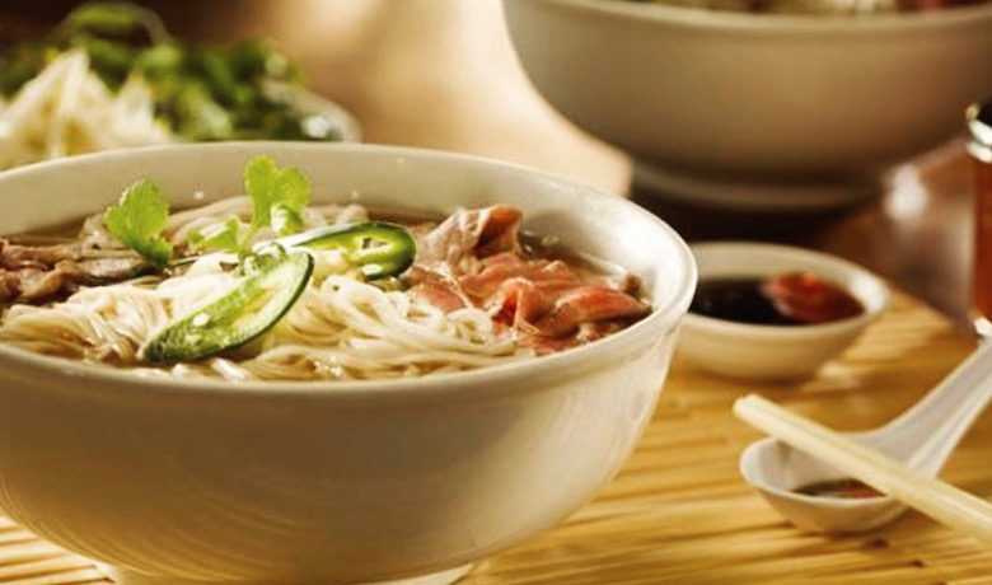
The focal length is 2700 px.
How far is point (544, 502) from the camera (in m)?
0.707
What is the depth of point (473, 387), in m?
0.667
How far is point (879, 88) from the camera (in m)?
1.051
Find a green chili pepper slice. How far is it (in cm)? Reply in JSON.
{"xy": [235, 310], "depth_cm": 71.4}
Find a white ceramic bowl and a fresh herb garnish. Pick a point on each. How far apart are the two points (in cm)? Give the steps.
White ceramic bowl: pixel (775, 338), depth ≈ 91.1 cm
Fresh herb garnish: pixel (266, 205), depth ≈ 76.6 cm
Offset across the image ≈ 16.5 cm
Depth offset = 91.1 − 76.6 = 14.5 cm
Distance = √(offset across the image² + depth offset²) = √(16.5² + 14.5²) = 22.0 cm
